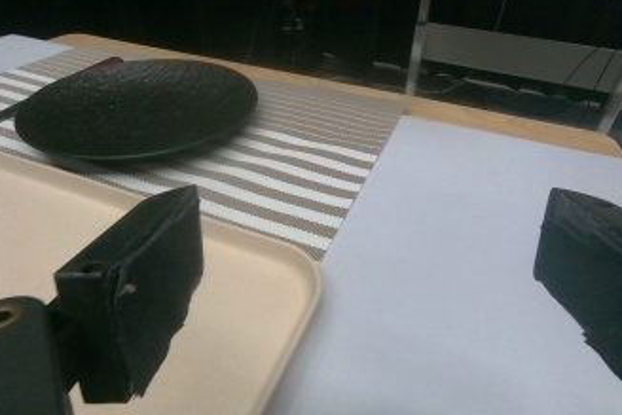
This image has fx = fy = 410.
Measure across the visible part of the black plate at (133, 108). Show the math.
True size ≈ 20.4 cm
Edges: (15, 120), (257, 100)
Size in pixels = √((257 - 15)² + (120 - 100)²) = 243 px
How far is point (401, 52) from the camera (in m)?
2.109
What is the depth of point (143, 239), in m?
0.071
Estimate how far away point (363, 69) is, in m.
1.818
